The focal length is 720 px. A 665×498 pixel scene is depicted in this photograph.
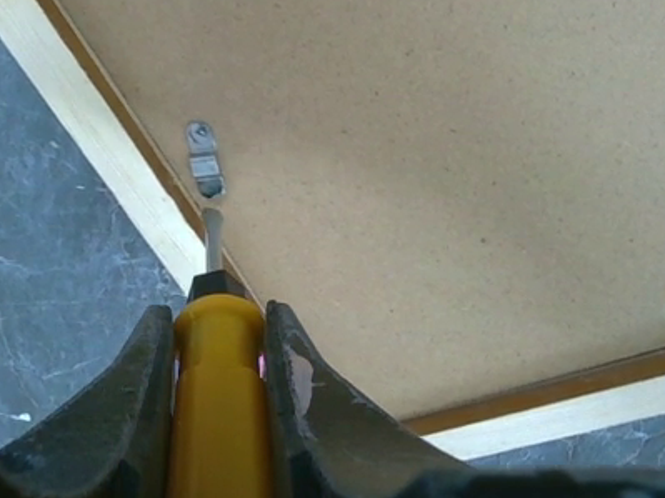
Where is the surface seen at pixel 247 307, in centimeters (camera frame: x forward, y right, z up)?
(12.7, -1.5, -1.0)

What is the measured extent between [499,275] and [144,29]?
119 millimetres

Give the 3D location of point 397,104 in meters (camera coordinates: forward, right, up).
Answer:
(0.186, 0.016, 0.037)

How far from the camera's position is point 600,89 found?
18.2 cm

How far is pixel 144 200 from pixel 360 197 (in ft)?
0.20

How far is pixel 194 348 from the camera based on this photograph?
0.12m

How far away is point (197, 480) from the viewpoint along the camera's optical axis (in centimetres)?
9.1

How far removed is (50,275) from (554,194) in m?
0.16

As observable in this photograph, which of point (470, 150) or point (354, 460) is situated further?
point (470, 150)

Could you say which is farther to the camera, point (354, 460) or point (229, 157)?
point (229, 157)

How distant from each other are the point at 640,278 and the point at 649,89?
0.183 feet

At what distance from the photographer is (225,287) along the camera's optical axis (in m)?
0.14

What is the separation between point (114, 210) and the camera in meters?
0.22

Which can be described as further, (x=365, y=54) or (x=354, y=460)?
(x=365, y=54)

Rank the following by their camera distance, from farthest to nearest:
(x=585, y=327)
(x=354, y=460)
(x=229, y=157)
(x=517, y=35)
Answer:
(x=585, y=327)
(x=229, y=157)
(x=517, y=35)
(x=354, y=460)

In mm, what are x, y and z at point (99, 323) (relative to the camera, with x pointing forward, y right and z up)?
(247, -83, -27)

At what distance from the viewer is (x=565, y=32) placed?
0.17m

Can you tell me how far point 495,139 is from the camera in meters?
0.19

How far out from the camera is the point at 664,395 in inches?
8.75

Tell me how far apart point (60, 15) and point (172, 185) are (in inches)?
2.13

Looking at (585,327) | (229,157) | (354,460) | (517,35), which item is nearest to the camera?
(354,460)

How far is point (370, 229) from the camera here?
207 mm

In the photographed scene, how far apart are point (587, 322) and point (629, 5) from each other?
0.09m
